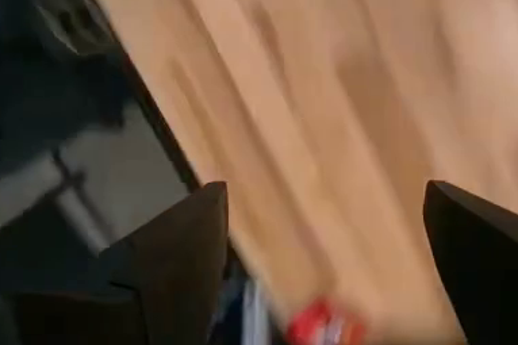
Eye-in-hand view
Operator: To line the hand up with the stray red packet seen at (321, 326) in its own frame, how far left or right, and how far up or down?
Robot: It's 0.020 m to the right and 0.302 m down in the gripper's frame.
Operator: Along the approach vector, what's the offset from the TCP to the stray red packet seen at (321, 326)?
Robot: Estimated 0.257 m.
